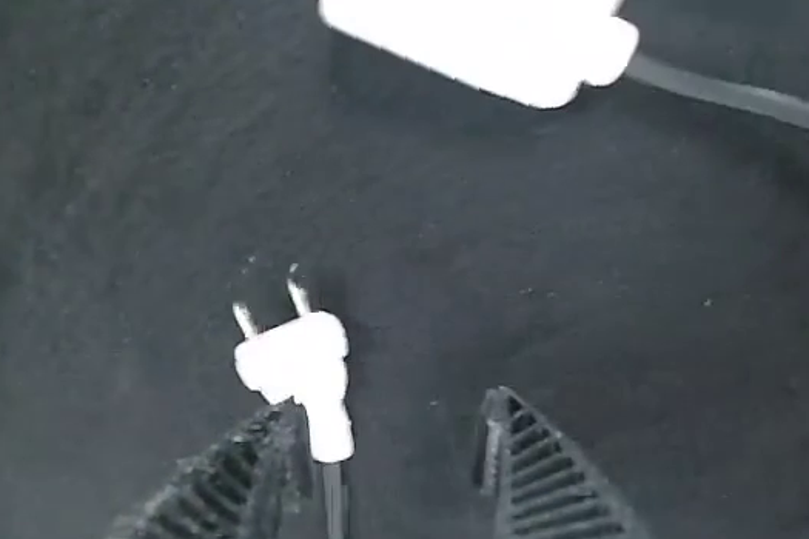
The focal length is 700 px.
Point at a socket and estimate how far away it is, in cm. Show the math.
Position in the image: (480, 20)
Endpoints: (358, 38), (638, 38)
Apparent span = 638 - 358 = 280 px
Real span: about 5.3 cm
Distance = focal length * real span / apparent span = 700 * 5.3 / 280 = 13.2 cm
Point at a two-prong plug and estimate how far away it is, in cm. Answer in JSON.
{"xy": [296, 361], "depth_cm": 15.7}
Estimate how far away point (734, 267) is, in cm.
16.2
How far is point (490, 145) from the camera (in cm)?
15.1
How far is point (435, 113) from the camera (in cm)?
14.8
